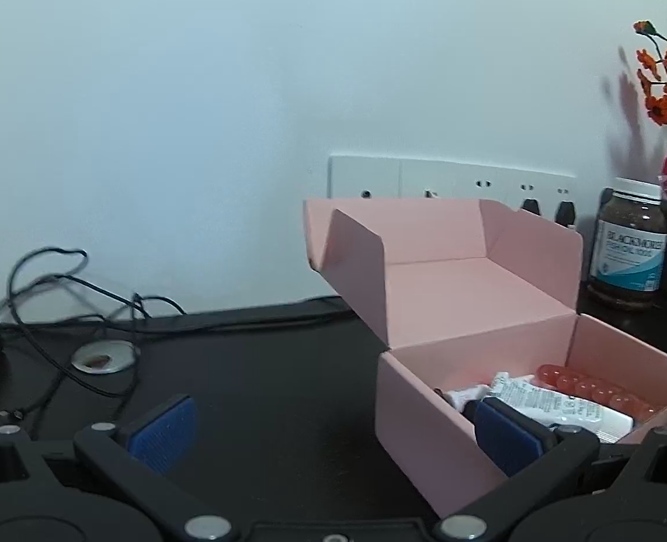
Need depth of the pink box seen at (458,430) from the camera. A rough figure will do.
0.16 m
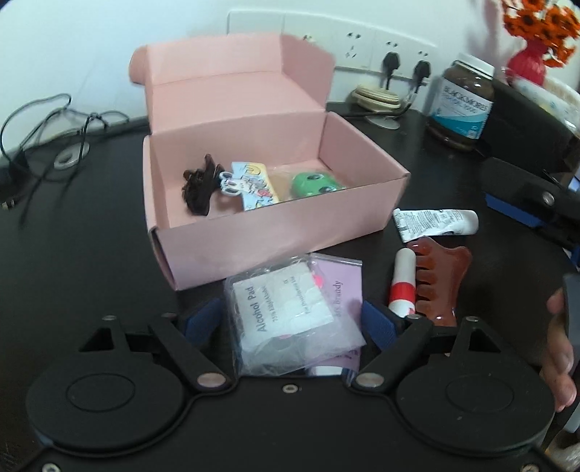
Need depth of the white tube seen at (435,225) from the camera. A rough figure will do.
0.22 m
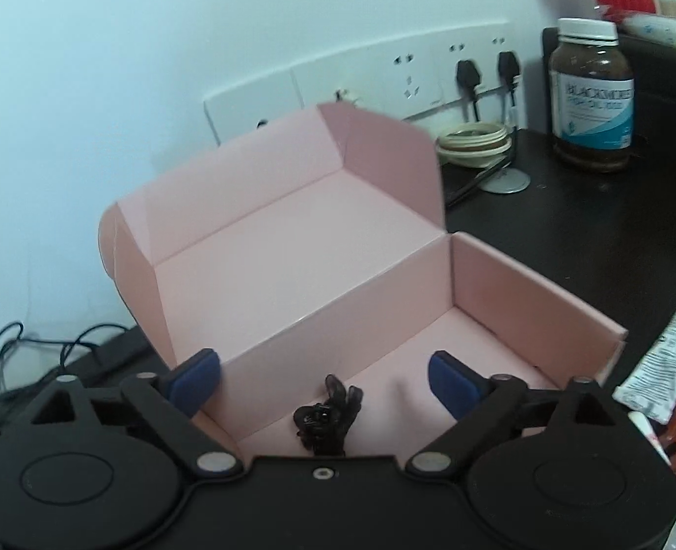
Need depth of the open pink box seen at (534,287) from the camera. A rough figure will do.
0.16 m
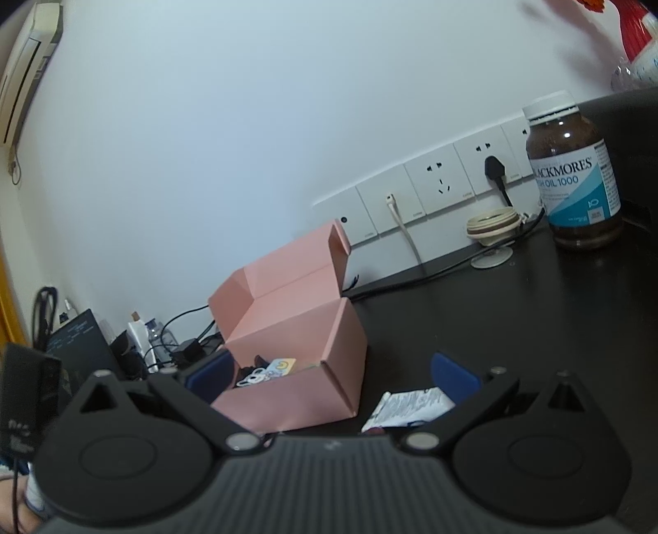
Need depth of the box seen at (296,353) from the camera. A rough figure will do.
0.33 m
